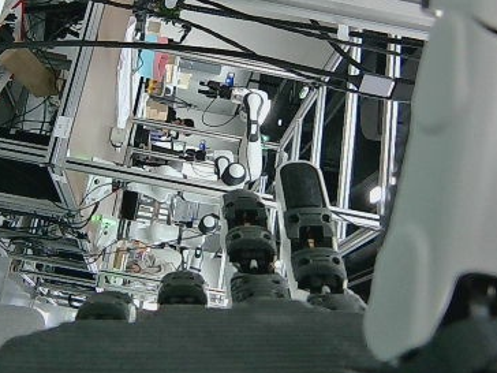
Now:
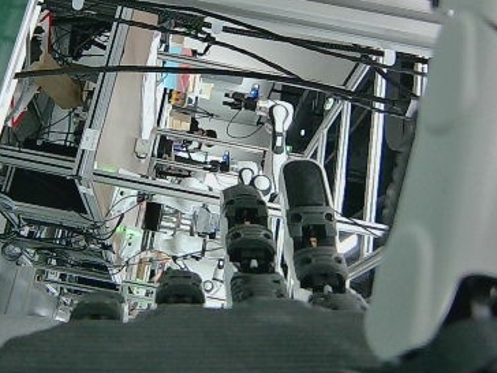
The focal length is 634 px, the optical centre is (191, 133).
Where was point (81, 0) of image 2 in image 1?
out of view
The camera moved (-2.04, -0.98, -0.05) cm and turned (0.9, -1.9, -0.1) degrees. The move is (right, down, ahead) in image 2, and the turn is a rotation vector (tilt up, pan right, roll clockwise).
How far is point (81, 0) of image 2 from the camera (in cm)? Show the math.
In image 1: out of view, so can't triangulate
Depth ≈ 47.9 cm
